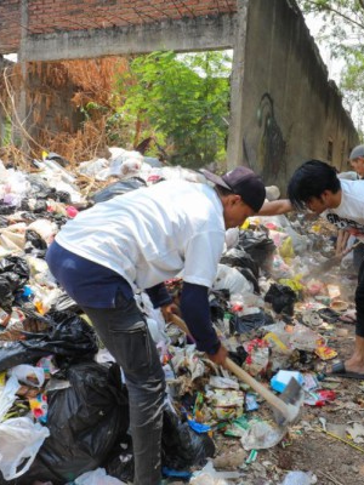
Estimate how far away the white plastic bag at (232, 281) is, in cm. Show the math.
Opposite edges: (214, 281), (254, 290)
Actual size: about 35.1 cm
Apparent size = sqrt((254 - 214)^2 + (290 - 281)^2) = 41 px
Focal length: about 460 px
Depth = focal length * actual size / apparent size = 460 * 35.1 / 41 = 393.8 cm
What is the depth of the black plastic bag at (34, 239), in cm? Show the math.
Opposite edges: (25, 231), (46, 249)
Actual size: about 22.8 cm
Apparent size = sqrt((46 - 25)^2 + (249 - 231)^2) = 28 px
Depth = focal length * actual size / apparent size = 460 * 22.8 / 28 = 374.6 cm
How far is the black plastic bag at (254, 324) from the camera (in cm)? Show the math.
Opposite edges: (230, 326), (273, 319)
Actual size: about 33.6 cm
Apparent size = sqrt((273 - 230)^2 + (326 - 319)^2) = 44 px
Depth = focal length * actual size / apparent size = 460 * 33.6 / 44 = 351.3 cm
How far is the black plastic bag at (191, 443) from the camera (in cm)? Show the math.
Opposite edges: (169, 409), (169, 469)
Actual size: about 26.9 cm
Apparent size = 469 - 409 = 60 px
Depth = focal length * actual size / apparent size = 460 * 26.9 / 60 = 206.2 cm
